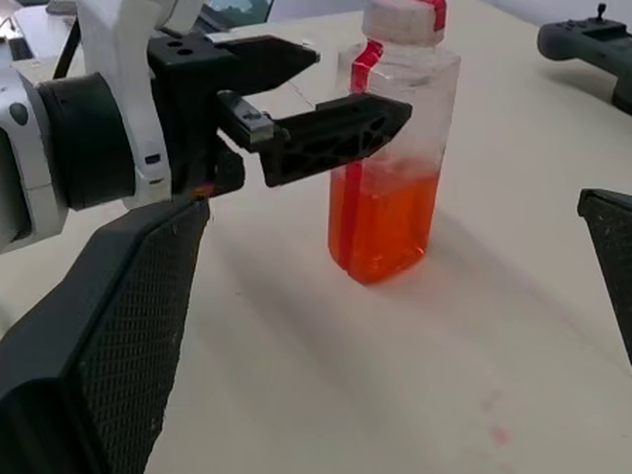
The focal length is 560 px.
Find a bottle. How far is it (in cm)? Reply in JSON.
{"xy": [383, 193], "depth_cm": 29.3}
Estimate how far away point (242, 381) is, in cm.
25.9
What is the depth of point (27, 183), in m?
0.177
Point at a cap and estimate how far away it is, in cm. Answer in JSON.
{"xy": [401, 16], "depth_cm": 25.6}
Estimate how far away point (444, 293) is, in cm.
31.6
